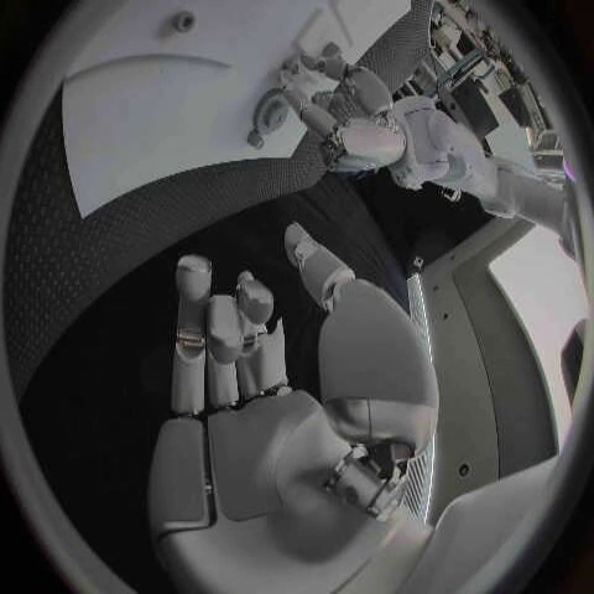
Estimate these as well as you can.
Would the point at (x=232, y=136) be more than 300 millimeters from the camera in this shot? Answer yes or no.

no

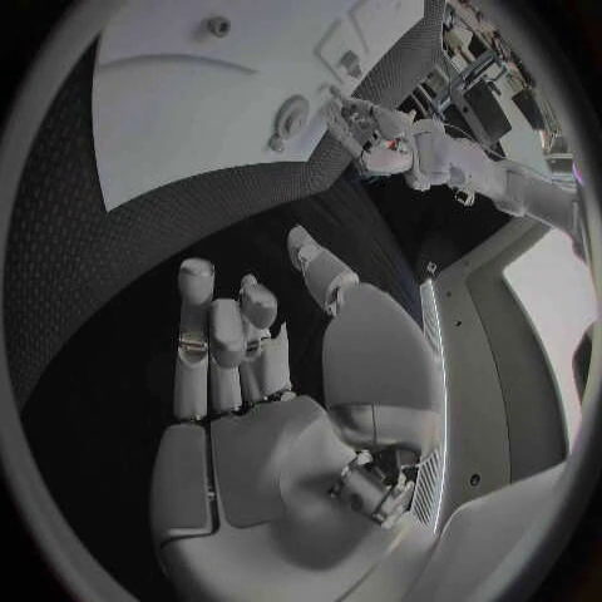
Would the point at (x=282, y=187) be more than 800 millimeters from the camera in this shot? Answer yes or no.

no

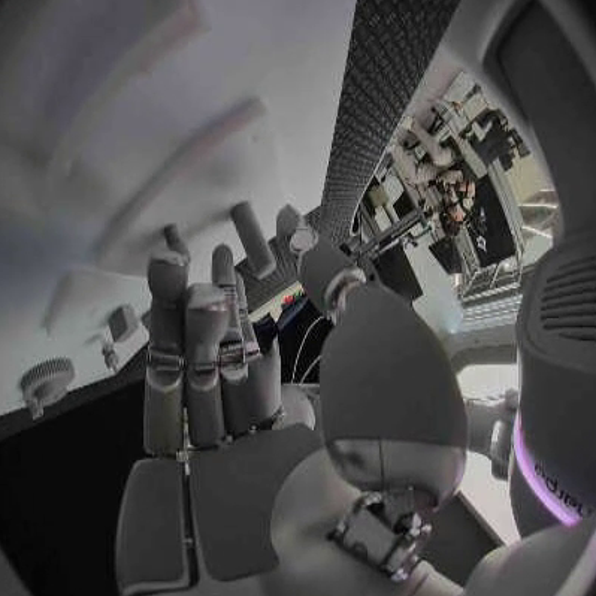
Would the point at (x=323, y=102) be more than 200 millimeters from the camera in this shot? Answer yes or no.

no

